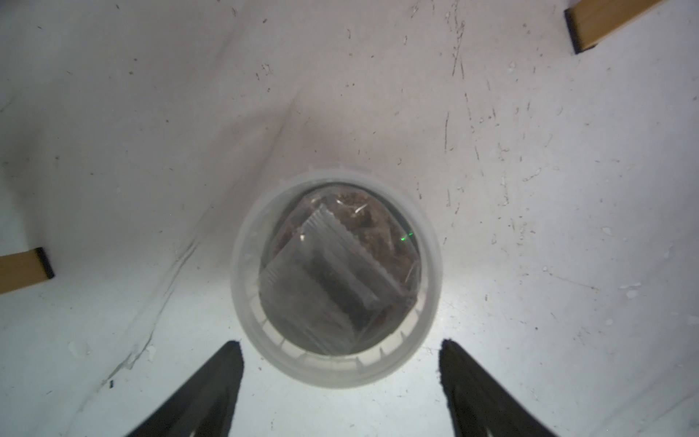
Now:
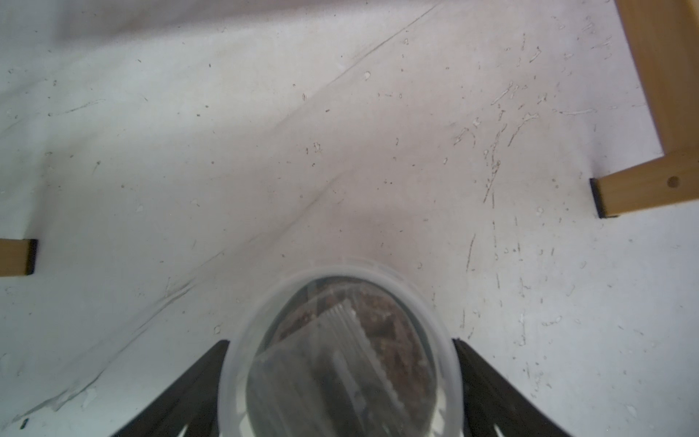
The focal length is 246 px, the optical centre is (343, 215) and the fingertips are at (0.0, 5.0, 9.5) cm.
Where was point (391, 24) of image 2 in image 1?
out of view
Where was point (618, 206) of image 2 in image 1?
[593, 33]
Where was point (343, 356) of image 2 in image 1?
[332, 253]
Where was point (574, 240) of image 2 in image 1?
[550, 87]
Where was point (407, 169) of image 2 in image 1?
[366, 63]
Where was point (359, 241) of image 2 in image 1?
[336, 156]
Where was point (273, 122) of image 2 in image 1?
[212, 54]
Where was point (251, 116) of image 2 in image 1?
[186, 55]
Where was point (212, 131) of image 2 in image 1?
[152, 86]
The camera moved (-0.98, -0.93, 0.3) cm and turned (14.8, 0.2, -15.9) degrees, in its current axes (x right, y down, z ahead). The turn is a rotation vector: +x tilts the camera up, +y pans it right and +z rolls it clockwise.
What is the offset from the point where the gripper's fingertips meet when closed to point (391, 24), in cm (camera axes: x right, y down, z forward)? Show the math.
Same point in image 1: out of view, so can't triangulate
Depth ~ 16.0 cm
Right of the camera ~ 3.1 cm
Down from the camera ~ -11.7 cm
Offset = (right, down, depth) - fingertips = (3.1, -11.7, 16.0) - (0.0, 5.0, 9.5) = (3.1, -16.7, 6.5) cm
Is that point where the fingertips would close? no
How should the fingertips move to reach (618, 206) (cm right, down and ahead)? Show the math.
Same point in image 1: (593, 33)
Lens distortion: small, but non-square pixels can throw off triangulation
Depth ~ 12.5 cm
Right of the camera = (x - centre x) * depth / focal length = (618 - 343) * 12.5 / 246 = 14.0 cm
Down from the camera = (y - centre y) * depth / focal length = (206 - 215) * 12.5 / 246 = -0.5 cm
Offset = (right, down, depth) - fingertips = (14.0, -0.5, 12.5) - (0.0, 5.0, 9.5) = (14.0, -5.5, 3.0) cm
Is that point where the fingertips would close? no
